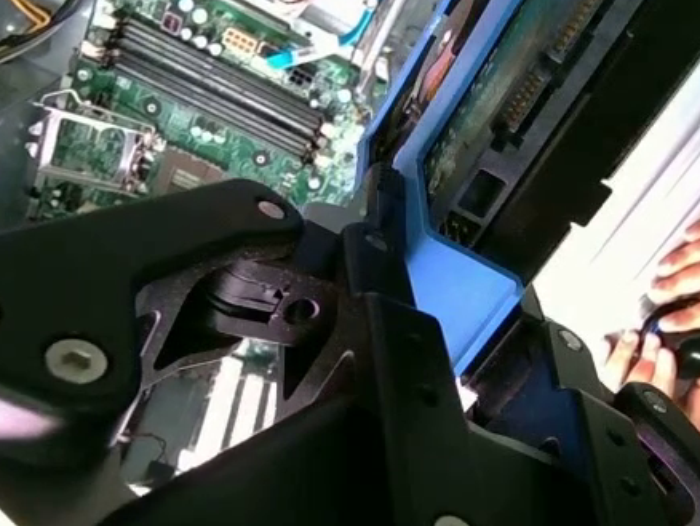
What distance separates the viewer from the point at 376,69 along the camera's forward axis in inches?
15.24

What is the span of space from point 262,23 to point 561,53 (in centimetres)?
30.5

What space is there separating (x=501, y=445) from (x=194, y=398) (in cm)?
39.6

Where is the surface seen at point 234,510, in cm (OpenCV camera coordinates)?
(-1.2, 2.6, 6.6)

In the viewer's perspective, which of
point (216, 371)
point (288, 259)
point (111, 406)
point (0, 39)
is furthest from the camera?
point (216, 371)

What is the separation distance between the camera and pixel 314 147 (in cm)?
41.6

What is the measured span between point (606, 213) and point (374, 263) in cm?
39.7

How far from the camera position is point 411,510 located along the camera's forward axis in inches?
2.58

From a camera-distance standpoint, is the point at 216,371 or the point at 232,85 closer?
the point at 232,85

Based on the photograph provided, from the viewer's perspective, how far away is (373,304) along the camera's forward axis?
3.75 inches

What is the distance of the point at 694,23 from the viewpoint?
0.354 ft

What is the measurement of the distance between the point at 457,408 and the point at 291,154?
35.9 cm

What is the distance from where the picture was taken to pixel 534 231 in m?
0.132

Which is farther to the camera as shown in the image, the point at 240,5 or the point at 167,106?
the point at 167,106

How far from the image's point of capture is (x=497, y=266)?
0.129 meters

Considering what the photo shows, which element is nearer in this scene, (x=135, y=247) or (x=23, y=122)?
(x=135, y=247)

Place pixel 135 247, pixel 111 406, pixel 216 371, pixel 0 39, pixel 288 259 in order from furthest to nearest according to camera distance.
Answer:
pixel 216 371, pixel 0 39, pixel 288 259, pixel 135 247, pixel 111 406

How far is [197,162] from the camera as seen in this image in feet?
1.412

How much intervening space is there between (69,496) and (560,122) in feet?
0.336

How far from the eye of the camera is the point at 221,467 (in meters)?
0.071

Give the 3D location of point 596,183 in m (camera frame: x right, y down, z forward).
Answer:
(0.050, -0.016, 0.125)

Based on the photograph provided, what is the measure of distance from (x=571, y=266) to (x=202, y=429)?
0.300 meters

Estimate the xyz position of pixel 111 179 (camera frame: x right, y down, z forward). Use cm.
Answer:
(-16.0, -5.6, 43.8)
